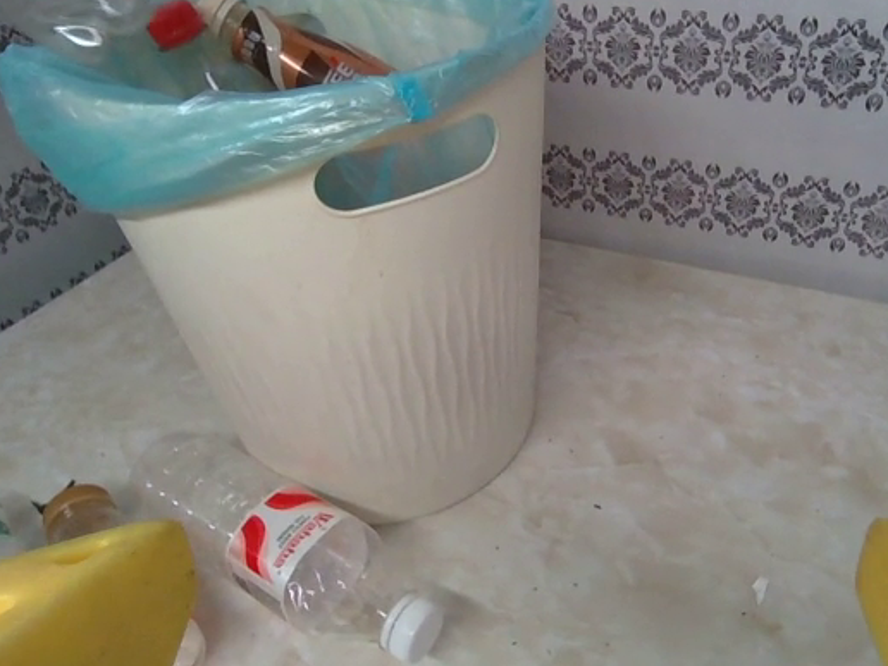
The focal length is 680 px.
Suppose two grippers wait at opposite side edges of the image. Which one, right or left, has the longer reach to the white-capped bottle @ (308, 558)?
Right

Suppose you trimmed away the right half of the picture. Would most of the light blue-green bag @ (133, 152) remain?
Yes

Would nudging the white-capped bottle @ (308, 558) a little to the left in the camera's view make the gap between the white-capped bottle @ (308, 558) and the gripper larger or smaller?
Larger

